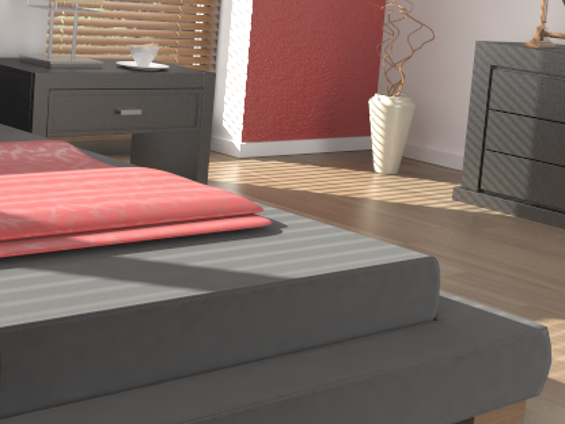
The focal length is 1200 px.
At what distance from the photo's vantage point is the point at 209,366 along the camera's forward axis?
76.7 inches

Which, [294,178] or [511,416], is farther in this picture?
[294,178]

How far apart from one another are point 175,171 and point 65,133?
57 centimetres

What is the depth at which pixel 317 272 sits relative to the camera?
2.10 m

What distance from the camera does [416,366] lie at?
2059 millimetres

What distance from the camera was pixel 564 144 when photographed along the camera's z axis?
4.14 metres

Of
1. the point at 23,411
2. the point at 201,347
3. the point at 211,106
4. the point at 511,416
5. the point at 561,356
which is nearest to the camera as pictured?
the point at 23,411

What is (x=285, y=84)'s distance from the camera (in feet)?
17.0

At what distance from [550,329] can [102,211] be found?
4.11ft

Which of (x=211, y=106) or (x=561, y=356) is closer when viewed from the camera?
(x=561, y=356)

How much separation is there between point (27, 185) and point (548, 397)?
1.13 metres

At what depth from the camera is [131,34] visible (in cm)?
480

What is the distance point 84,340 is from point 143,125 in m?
2.34

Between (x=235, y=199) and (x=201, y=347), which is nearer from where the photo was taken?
(x=201, y=347)

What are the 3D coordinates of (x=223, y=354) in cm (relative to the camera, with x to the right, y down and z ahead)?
(-9, 22, 196)

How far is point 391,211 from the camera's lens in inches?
166

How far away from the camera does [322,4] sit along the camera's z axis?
5213 mm

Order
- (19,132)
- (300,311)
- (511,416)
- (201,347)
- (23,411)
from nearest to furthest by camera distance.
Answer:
(23,411), (201,347), (300,311), (511,416), (19,132)

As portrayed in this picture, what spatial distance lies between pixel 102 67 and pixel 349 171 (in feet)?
4.19

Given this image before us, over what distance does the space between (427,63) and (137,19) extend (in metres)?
1.30

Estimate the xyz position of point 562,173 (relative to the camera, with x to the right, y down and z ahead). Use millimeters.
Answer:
(980, -133, 4154)

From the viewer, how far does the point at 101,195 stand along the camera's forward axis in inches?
92.4

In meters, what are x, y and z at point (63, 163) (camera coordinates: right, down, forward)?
(-0.49, -0.11, 2.76)
